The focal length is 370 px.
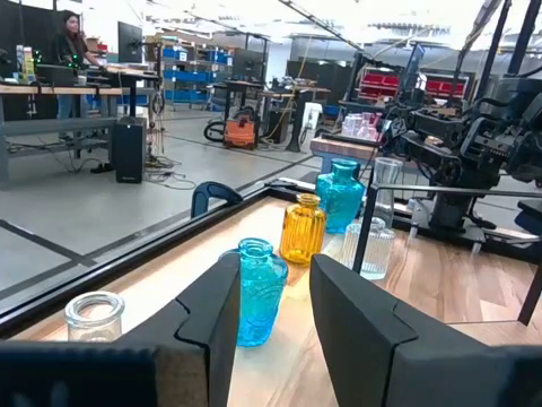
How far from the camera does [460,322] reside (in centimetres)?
44.9

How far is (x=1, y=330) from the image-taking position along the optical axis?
31.5cm

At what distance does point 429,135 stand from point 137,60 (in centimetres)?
432.2

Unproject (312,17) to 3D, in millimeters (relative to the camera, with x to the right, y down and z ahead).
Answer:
(542, -2492, 4948)

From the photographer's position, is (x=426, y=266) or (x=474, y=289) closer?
(x=474, y=289)

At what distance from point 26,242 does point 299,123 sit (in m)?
4.362

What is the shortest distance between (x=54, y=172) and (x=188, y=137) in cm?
252.2

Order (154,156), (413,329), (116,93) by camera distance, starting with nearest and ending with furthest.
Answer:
(413,329), (116,93), (154,156)

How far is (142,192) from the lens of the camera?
3361 millimetres

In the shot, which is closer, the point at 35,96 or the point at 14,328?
the point at 14,328

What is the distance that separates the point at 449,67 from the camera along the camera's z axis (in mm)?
5355

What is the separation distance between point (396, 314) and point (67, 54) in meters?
4.462

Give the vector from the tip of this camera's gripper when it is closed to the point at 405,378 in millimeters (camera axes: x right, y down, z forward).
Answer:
(18, 7, -52)

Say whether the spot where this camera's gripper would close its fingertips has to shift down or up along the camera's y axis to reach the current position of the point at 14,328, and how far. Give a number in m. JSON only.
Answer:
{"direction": "down", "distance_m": 0.098}

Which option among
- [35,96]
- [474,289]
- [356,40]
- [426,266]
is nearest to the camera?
[474,289]

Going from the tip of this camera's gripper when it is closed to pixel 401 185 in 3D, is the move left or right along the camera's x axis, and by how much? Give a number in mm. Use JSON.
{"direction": "right", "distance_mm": 103}

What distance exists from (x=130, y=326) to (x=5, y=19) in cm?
436.8

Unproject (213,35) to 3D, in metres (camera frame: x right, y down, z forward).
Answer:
(-0.846, -2.462, 5.327)

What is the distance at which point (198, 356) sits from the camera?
50mm

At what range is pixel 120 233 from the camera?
98.70 inches

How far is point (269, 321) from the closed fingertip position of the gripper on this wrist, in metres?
0.269

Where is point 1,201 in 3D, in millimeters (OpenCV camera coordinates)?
(-2107, -14, 2703)

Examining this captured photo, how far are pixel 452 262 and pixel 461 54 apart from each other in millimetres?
5204

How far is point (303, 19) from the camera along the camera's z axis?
524.4 cm

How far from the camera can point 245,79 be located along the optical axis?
5509mm

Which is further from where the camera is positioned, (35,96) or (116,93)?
(116,93)

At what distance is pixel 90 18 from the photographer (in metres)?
4.163
